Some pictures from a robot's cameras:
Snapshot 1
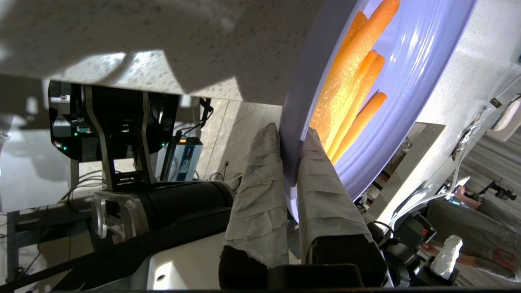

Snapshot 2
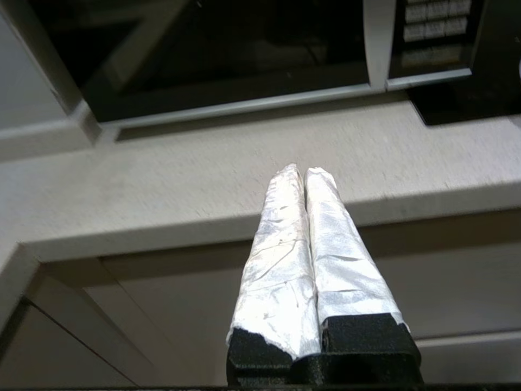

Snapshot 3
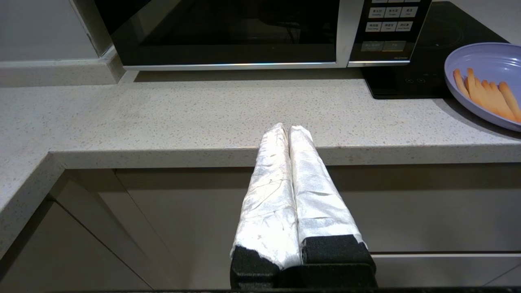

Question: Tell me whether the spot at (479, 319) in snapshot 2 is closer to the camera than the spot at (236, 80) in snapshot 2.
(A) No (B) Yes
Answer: A

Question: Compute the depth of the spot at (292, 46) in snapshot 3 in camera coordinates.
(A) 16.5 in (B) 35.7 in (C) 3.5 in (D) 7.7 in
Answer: A

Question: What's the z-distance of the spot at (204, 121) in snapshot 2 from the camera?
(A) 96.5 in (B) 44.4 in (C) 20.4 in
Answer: C

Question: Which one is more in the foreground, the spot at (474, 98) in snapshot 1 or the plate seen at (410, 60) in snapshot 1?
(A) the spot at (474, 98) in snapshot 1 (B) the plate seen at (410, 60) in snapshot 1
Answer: B

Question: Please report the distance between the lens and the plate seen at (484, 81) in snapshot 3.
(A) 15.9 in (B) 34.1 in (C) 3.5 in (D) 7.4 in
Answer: A

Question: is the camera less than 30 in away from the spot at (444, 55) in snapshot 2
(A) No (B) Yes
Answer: B

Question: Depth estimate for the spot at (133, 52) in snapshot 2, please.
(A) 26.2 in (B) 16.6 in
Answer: B

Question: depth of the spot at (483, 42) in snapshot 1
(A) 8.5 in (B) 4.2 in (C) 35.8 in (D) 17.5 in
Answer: D

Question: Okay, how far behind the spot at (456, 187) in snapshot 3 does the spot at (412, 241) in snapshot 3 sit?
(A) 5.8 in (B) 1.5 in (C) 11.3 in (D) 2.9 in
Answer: A

